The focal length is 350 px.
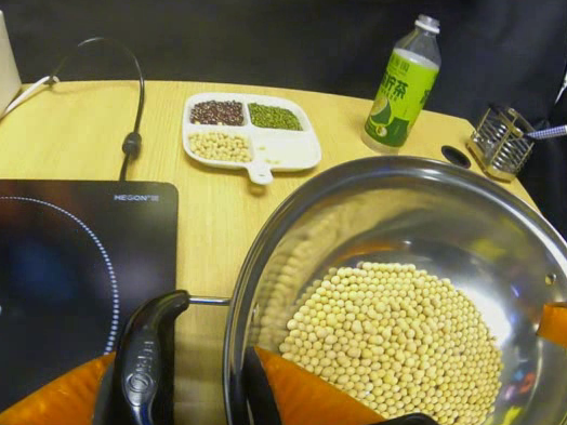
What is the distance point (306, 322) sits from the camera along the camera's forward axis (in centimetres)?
20.7

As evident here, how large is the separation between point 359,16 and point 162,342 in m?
0.665

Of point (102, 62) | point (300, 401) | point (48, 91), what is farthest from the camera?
point (102, 62)

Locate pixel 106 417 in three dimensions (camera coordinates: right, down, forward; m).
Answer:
(-0.050, 0.075, 0.080)

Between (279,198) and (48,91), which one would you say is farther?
(48,91)

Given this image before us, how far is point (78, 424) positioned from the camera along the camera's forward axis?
2.82 inches

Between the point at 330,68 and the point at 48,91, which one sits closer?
the point at 48,91

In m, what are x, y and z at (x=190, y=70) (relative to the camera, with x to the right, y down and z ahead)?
(-0.152, -0.288, 0.553)

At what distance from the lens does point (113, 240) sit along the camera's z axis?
0.705ft

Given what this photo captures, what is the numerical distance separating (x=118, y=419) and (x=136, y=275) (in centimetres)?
12.8

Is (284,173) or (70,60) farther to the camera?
(70,60)

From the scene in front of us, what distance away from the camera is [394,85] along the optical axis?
1.254ft

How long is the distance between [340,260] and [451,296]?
0.104 metres

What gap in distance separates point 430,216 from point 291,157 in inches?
7.30

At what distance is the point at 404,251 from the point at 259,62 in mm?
482

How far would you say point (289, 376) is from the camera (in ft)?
0.391

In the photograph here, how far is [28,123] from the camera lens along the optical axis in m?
0.351

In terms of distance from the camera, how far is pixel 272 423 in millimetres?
87

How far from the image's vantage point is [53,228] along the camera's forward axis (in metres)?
0.205

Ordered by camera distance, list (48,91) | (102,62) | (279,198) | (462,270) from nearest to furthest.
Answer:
(462,270), (279,198), (48,91), (102,62)

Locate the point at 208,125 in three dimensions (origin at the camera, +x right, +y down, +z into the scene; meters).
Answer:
(-0.087, -0.118, 0.395)

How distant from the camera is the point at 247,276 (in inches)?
5.76

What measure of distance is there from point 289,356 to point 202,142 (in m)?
0.275
